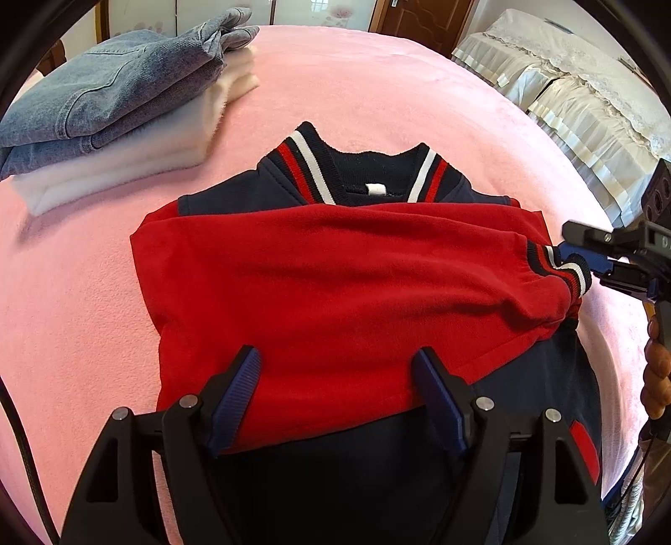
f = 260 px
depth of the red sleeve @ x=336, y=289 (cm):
11.5
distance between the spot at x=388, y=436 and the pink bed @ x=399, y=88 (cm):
44.3
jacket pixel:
x=357, y=470
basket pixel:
Not in this picture
